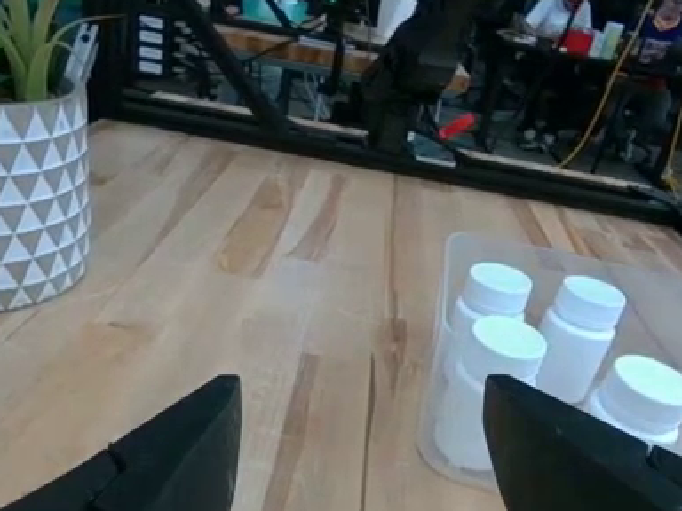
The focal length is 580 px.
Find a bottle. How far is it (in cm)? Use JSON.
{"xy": [579, 320], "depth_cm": 32.3}
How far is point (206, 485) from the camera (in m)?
0.083
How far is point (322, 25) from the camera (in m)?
1.813
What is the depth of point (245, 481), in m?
0.271
